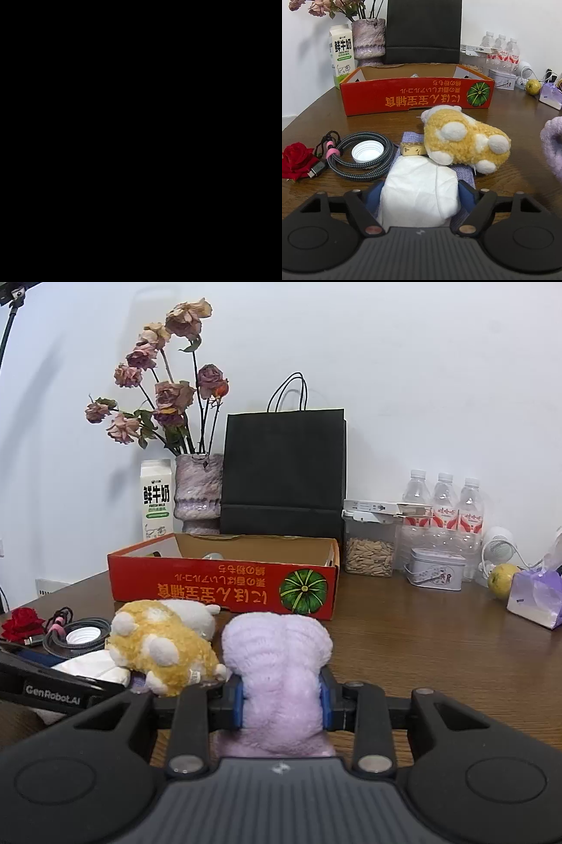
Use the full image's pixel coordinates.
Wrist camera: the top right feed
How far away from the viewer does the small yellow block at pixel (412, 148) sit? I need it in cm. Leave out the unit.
18.5
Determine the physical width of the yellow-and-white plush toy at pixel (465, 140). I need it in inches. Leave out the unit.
2.0
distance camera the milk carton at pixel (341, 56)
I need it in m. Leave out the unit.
0.424
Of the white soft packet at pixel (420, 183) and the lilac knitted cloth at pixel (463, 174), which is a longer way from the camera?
lilac knitted cloth
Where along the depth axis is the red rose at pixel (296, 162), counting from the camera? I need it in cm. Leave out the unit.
15.1
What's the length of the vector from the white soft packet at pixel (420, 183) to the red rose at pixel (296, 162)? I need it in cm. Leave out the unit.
15.2
